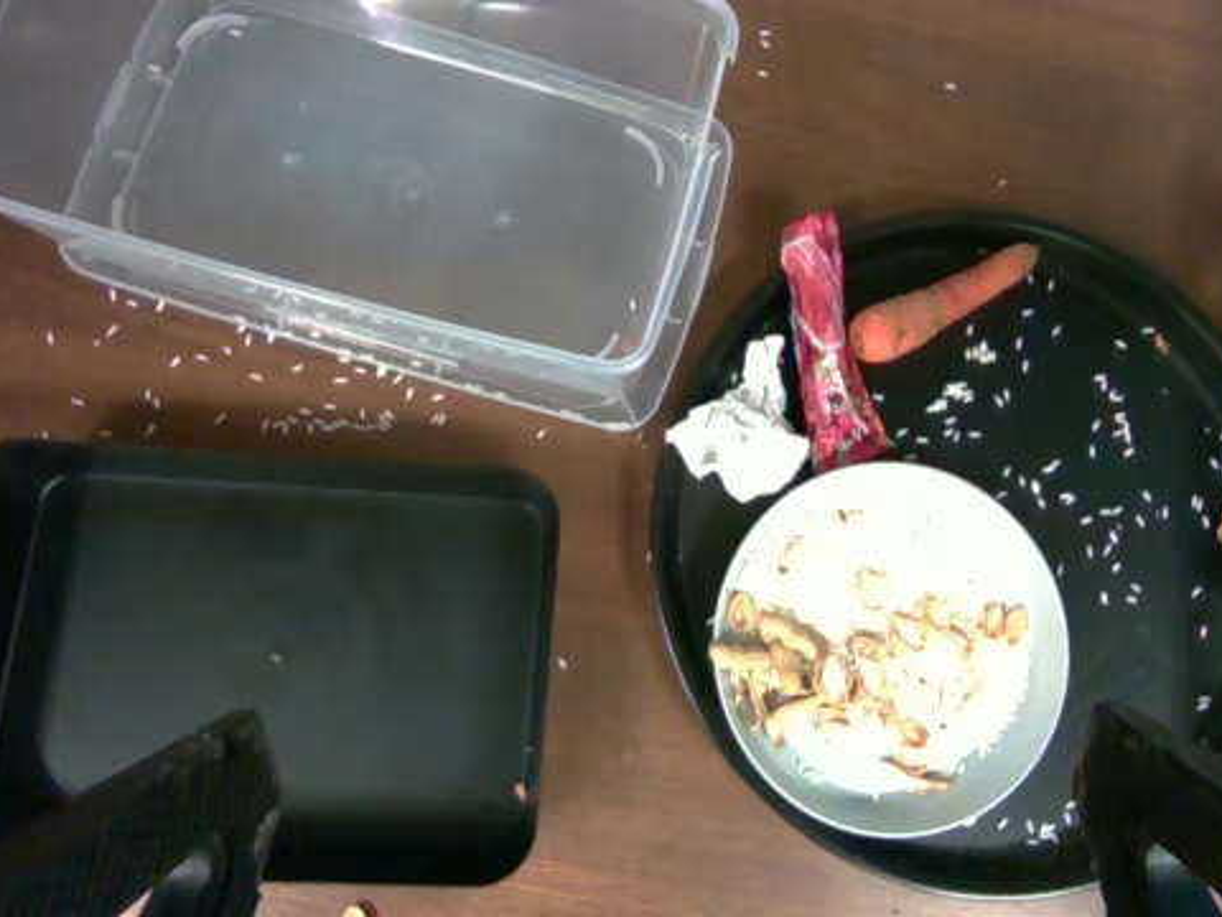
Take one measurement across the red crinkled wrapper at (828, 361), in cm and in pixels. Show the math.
Actual size ~ 13.0 cm
Endpoints: (795, 223), (854, 463)
Apparent size = sqrt((854 - 795)**2 + (463 - 223)**2) = 247 px
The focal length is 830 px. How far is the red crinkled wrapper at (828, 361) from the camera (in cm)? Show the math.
Depth = focal length * actual size / apparent size = 830 * 13.0 / 247 = 43.7 cm
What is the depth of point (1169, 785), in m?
0.079
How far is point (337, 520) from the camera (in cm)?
41.8
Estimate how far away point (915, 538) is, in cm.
43.9
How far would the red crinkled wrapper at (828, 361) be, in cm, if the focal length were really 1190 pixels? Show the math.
Depth = focal length * actual size / apparent size = 1190 * 13.0 / 247 = 62.6 cm
